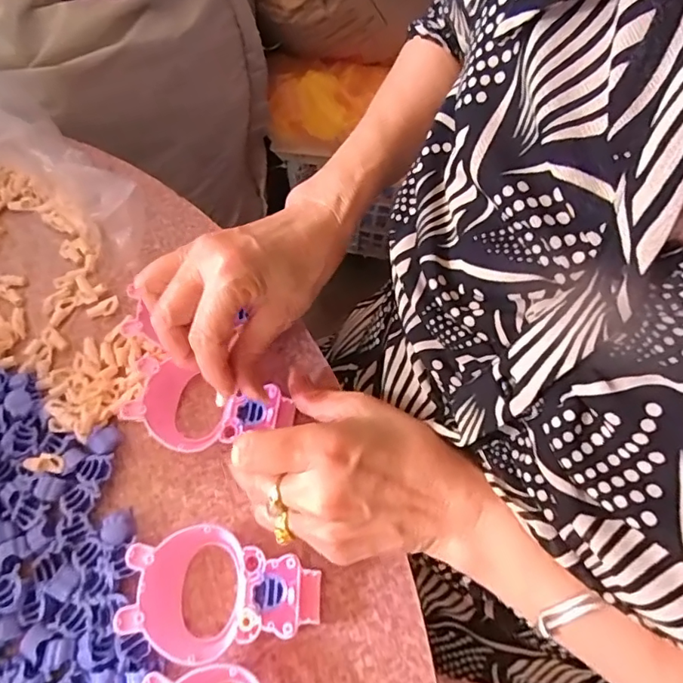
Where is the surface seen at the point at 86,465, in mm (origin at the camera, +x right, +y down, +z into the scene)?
(-158, 73, 323)

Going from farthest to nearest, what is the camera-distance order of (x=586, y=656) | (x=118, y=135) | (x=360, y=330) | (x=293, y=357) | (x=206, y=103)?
(x=206, y=103), (x=118, y=135), (x=360, y=330), (x=293, y=357), (x=586, y=656)

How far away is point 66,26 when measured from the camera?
44.4 centimetres

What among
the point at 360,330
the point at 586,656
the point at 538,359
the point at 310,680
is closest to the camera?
the point at 538,359

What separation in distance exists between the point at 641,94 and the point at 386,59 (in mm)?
792

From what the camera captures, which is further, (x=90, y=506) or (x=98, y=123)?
(x=98, y=123)

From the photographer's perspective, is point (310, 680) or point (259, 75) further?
point (259, 75)

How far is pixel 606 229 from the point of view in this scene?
173 mm

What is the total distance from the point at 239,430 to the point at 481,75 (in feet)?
0.794

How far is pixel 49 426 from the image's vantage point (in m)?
0.326

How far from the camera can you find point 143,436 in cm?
34.3

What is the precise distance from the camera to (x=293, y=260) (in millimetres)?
283

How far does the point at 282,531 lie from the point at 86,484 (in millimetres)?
129

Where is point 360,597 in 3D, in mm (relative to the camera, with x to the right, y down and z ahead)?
(8, 138, 317)

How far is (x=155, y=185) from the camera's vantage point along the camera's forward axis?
0.414 m

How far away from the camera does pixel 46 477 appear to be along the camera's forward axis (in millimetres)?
317

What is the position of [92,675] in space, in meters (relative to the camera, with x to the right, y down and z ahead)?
(-0.129, 0.167, 0.288)

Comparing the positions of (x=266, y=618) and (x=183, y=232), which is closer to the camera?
(x=266, y=618)

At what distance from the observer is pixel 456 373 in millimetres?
272

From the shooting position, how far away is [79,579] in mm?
303

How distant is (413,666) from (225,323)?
0.674 feet

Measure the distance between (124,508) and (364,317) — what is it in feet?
0.790
